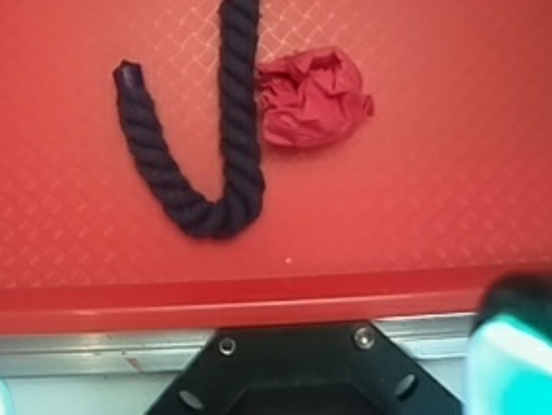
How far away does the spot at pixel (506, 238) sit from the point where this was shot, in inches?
roughly 12.3 in
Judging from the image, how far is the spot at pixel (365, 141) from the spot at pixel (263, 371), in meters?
roughly 0.116 m
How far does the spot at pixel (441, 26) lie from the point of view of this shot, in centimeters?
roughly 31.0 cm
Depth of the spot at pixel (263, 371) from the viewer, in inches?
roughly 11.3 in
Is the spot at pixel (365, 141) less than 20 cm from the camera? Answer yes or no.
no
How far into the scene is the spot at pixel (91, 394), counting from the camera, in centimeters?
roughly 30.2 cm
